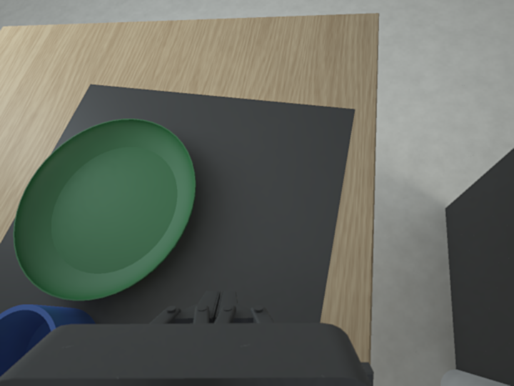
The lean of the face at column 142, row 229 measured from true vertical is 90 degrees.
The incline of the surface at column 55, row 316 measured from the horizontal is 90 degrees.
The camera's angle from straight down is 25 degrees.
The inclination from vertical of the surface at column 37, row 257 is 59 degrees.
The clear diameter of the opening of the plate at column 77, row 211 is 7.9 inches.
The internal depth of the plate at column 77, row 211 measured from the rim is 0.8 inches.
